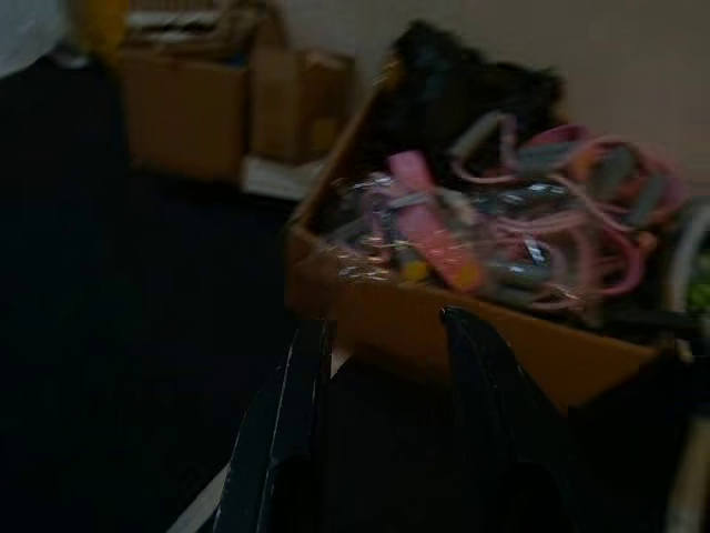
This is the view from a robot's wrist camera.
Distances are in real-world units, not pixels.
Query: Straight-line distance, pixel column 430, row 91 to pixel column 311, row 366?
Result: About 714 mm.
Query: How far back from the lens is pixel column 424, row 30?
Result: That's 732 mm.
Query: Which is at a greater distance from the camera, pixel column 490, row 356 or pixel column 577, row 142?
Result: Farther: pixel column 577, row 142
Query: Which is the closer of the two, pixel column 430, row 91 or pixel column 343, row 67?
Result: Pixel column 430, row 91 is closer.
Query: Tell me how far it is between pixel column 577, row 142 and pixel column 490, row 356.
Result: It's about 646 mm.
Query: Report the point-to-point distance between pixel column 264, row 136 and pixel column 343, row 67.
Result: My estimate is 216 mm.
